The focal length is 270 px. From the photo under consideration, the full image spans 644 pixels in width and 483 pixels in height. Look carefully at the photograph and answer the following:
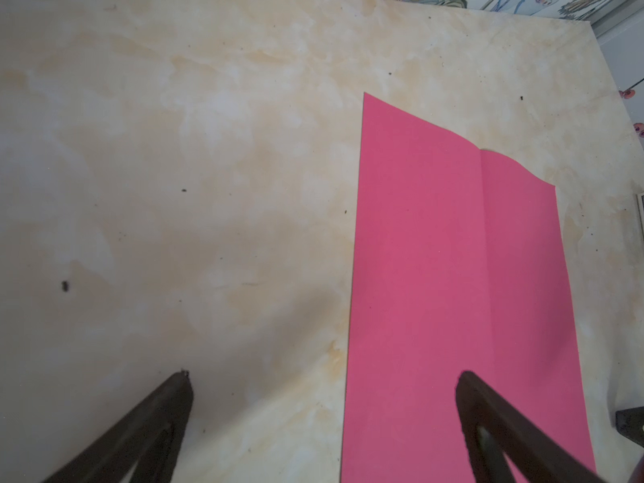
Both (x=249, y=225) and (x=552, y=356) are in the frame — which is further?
(x=552, y=356)

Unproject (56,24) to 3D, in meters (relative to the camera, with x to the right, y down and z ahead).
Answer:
(-0.103, -0.079, 0.104)

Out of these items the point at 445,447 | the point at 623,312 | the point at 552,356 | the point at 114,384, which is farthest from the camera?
the point at 623,312

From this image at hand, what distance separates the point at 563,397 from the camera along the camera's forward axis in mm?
193

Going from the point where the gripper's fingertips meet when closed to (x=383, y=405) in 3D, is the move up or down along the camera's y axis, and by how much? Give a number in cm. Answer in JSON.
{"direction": "down", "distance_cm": 2.6}

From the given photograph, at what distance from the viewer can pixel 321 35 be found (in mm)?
160

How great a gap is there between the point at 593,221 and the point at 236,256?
1.135 feet

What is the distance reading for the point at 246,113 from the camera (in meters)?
0.13

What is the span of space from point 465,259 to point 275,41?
16.6 cm

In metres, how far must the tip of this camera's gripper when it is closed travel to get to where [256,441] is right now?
0.04

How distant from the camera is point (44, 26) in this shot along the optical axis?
0.10 m

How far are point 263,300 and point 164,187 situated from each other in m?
0.06

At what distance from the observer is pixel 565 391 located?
19.6 centimetres

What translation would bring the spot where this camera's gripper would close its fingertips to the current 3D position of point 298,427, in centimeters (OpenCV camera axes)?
(-1.1, 2.4, 1.8)

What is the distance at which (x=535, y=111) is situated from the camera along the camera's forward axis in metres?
0.26

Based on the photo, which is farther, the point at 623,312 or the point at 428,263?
the point at 623,312

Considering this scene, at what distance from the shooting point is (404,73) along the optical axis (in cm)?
18.6

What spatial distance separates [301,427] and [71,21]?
0.589 feet

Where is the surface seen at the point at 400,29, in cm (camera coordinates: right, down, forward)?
(5.7, -14.5, 19.4)

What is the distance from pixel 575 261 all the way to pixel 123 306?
32.8 centimetres

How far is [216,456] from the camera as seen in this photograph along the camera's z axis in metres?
0.10

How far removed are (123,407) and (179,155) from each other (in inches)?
3.50

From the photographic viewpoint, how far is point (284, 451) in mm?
111

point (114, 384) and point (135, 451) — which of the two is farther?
point (114, 384)

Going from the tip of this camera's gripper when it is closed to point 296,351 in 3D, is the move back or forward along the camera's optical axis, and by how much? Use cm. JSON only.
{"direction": "forward", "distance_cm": 2.3}

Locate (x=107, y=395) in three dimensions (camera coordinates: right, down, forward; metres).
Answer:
(-0.071, 0.048, 0.091)

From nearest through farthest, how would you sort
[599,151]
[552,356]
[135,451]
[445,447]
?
[135,451]
[445,447]
[552,356]
[599,151]
